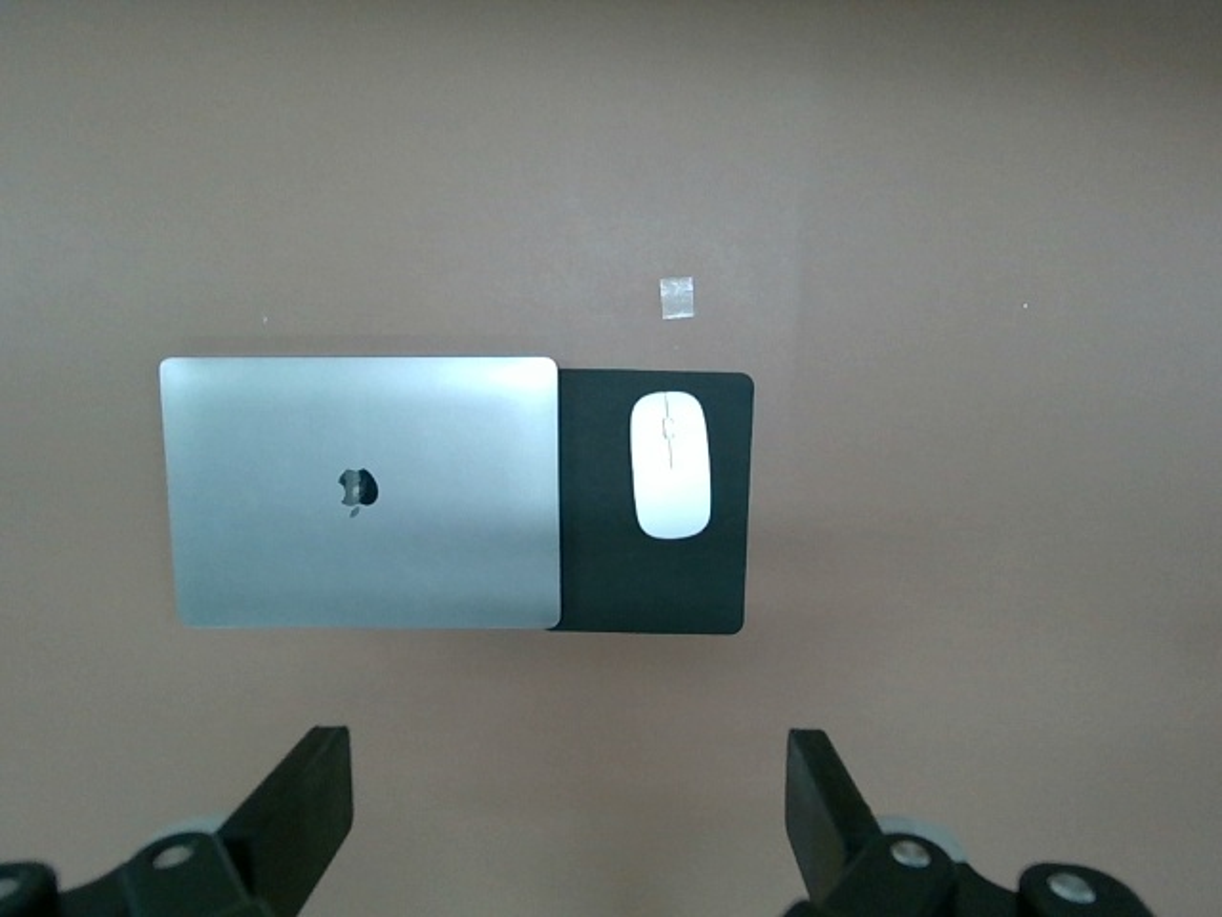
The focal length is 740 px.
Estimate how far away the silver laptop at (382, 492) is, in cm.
57.3
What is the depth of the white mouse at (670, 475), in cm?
57.4
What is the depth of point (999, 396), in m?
0.565
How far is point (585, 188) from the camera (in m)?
0.547
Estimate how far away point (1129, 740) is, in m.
0.602
